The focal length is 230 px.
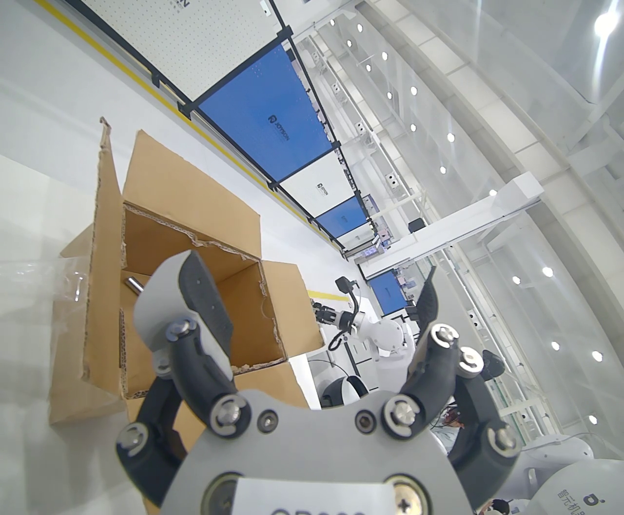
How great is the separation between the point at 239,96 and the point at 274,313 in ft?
7.846

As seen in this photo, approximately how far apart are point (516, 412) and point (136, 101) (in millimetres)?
11068

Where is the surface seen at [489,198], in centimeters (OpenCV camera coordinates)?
(500.0, -171.9, 661.3)

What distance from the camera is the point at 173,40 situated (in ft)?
5.155

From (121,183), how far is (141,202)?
118.0 centimetres

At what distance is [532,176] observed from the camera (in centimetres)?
575.5

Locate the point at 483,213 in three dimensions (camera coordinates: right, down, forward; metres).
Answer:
(4.814, -1.287, 6.622)

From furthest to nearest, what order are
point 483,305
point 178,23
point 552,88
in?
point 483,305 > point 552,88 > point 178,23

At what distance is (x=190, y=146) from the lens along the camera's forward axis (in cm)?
191.6

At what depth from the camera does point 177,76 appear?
5.887 ft

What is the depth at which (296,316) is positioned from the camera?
1.795ft

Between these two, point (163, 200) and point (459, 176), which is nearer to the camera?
point (163, 200)

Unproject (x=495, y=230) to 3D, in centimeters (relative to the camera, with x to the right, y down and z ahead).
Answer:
(595.8, -89.7, 762.8)

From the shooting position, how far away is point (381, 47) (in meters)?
8.040

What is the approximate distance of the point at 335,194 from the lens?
4.119 metres

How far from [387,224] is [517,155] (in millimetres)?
4042

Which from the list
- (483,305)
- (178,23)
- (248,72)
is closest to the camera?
(178,23)

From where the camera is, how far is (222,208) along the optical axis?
0.454 meters

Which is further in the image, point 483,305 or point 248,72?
point 483,305

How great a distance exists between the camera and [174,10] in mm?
1422

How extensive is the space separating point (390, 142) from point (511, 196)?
14.281 feet

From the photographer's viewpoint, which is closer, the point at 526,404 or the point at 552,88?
the point at 552,88

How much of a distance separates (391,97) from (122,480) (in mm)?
10611
